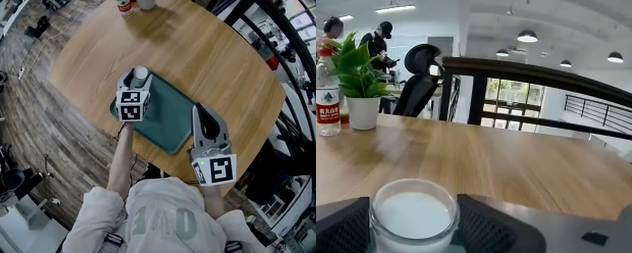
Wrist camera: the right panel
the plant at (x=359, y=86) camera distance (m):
0.310
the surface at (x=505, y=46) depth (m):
6.861
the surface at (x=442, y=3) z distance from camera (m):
4.348
